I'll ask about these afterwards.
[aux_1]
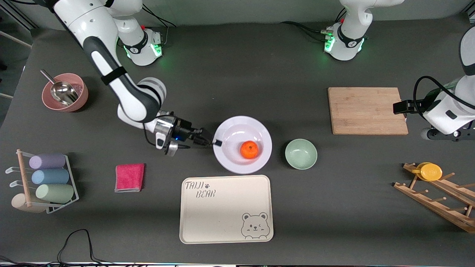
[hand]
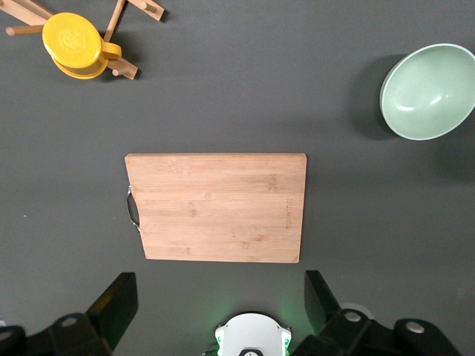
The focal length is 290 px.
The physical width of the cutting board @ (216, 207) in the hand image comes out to 327 mm.
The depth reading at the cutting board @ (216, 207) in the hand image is 558 mm.
